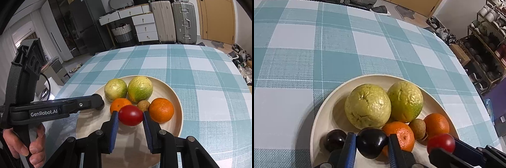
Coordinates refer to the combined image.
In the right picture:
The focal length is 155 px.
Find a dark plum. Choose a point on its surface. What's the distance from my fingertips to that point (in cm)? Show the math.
Where the fingertips would meet: pixel (372, 138), depth: about 13.1 cm
Dark plum: pixel (371, 145), depth: about 11.2 cm
Forward = object depth - fingertip depth = 11.2 - 13.1 = -1.9 cm
Right of the fingertips: about 0.0 cm
Down from the fingertips: about 0.1 cm
Straight-line distance = sqrt(forward^2 + right^2 + down^2) = sqrt((-1.9)^2 + 0.0^2 + 0.1^2) = 1.9 cm
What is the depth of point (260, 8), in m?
0.237
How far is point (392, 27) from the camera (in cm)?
38.8
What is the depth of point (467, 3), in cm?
166.9
